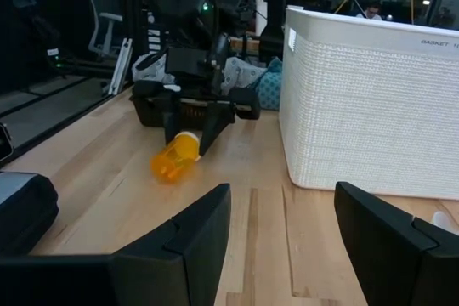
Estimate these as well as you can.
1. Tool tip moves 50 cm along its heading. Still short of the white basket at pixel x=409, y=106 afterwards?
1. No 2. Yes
1.
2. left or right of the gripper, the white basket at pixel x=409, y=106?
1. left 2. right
2.
